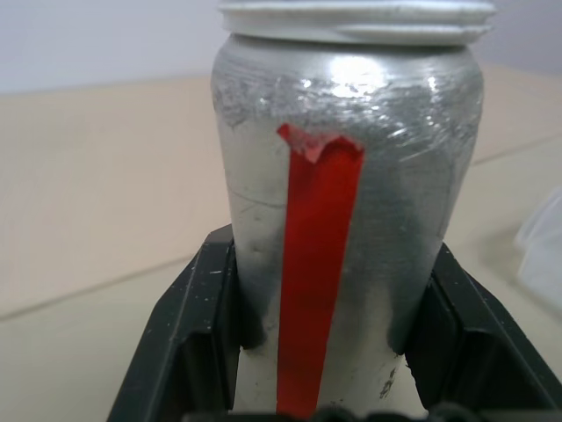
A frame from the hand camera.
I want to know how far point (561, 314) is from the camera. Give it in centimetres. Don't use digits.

Fifteen centimetres.

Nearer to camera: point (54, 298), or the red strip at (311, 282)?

The red strip at (311, 282).

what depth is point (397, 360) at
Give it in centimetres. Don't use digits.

Eight centimetres.

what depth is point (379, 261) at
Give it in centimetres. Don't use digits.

Six centimetres.

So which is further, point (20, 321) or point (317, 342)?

Point (20, 321).

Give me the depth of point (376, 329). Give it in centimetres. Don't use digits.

Seven centimetres.

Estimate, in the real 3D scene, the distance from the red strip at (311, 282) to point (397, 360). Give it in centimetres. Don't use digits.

Four centimetres.

